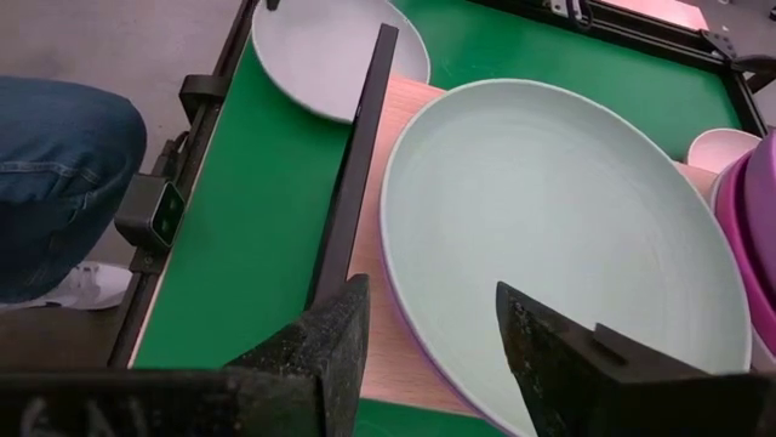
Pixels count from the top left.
How far forward along the approach axis does the mint green plate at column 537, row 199 sit relative to the gripper's fingertips?
(a) 1.4 inches
(b) 5.2 inches
(c) 10.0 inches
(d) 2.7 inches
(b)
Align with the mint green plate: left or right?
(a) right
(b) left
(a)
